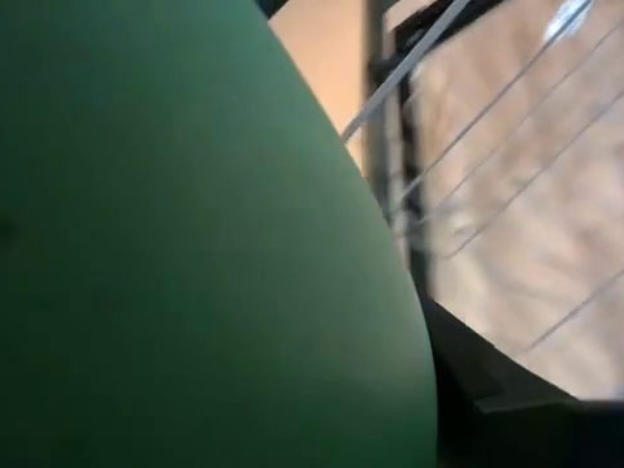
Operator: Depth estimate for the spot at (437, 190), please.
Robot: ~0.474 m
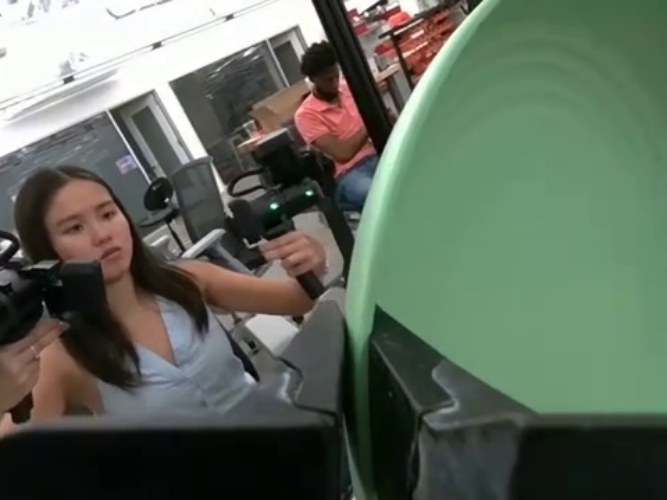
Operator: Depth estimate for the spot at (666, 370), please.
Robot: ~0.172 m
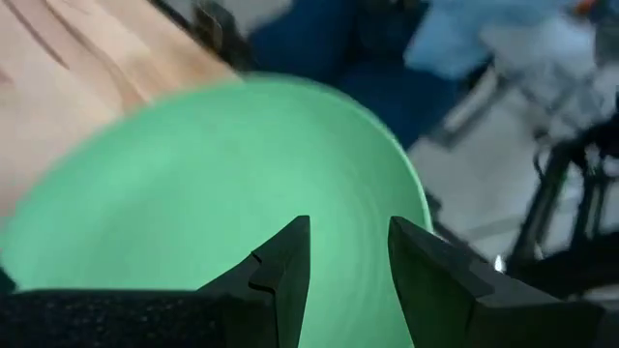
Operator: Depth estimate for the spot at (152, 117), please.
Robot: ~0.258 m
